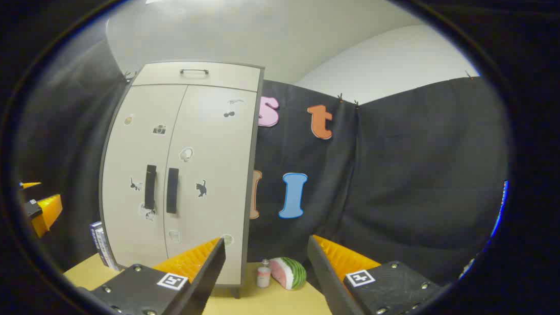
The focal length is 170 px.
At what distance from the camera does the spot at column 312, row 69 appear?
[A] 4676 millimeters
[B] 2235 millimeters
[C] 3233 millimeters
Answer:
B
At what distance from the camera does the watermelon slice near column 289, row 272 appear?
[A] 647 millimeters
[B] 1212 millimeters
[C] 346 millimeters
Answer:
A
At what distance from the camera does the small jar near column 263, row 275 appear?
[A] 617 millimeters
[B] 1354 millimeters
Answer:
A
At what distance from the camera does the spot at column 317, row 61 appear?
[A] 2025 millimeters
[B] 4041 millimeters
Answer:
A
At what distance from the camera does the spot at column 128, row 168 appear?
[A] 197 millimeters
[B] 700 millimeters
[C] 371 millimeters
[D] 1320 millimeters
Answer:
C
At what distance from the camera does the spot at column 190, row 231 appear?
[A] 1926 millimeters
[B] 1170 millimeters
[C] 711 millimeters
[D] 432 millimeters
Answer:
D
